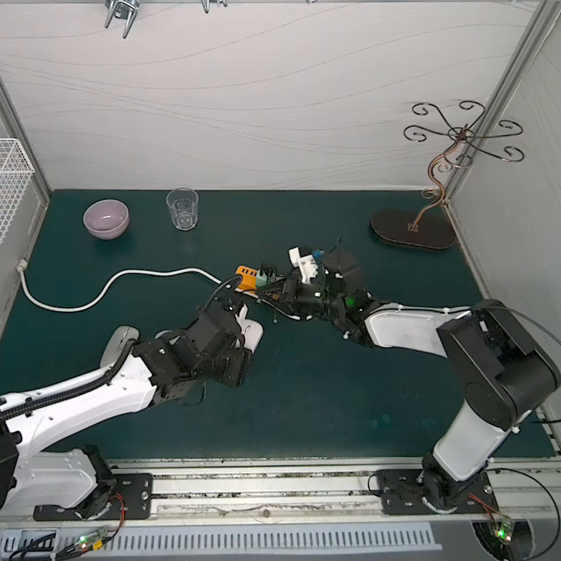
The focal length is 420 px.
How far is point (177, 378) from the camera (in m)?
0.57
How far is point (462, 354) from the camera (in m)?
0.49
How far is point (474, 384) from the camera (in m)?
0.50
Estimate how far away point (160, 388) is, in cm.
55.7
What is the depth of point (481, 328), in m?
0.55
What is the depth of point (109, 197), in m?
1.13
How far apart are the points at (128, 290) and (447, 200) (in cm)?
96.1
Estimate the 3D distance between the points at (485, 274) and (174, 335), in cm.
89.9
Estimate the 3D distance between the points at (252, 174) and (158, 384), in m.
0.77
